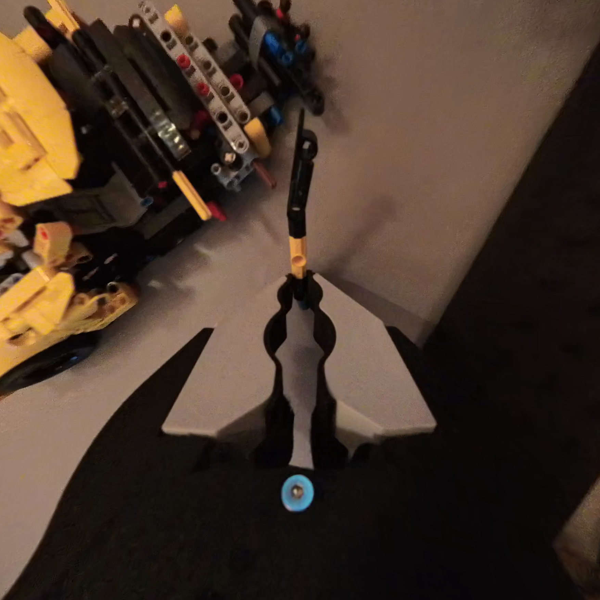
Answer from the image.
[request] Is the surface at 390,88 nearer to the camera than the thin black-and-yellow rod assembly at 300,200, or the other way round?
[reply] The thin black-and-yellow rod assembly at 300,200.
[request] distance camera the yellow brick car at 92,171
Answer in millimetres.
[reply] Approximately 136 mm.
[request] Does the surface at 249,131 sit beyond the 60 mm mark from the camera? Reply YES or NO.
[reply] YES.
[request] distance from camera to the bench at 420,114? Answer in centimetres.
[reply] Approximately 14.8 cm.
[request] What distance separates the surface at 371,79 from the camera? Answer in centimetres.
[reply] Approximately 15.0 cm.
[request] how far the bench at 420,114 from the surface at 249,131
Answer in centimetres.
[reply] Approximately 9.2 cm.
